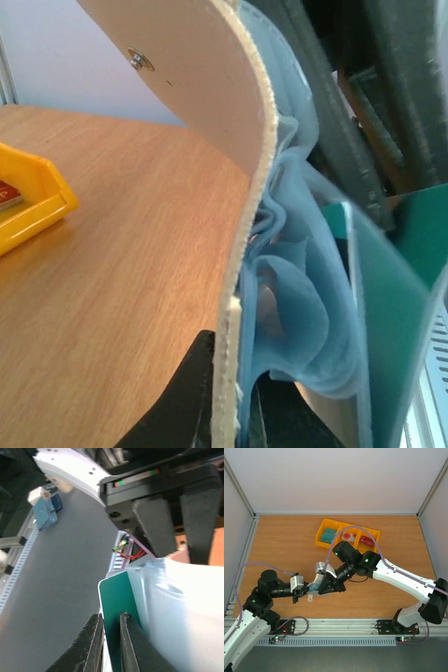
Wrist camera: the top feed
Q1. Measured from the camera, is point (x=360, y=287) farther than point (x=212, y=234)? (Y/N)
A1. N

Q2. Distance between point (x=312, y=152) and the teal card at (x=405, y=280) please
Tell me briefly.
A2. They're about 3.3 cm apart.

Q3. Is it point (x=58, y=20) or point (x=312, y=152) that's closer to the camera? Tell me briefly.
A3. Point (x=312, y=152), I think.

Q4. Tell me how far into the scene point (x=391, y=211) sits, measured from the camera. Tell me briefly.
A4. 8.3 cm.

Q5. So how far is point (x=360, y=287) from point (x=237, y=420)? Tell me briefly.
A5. ~3.4 cm

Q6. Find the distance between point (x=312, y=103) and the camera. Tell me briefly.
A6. 7.5 cm, roughly.

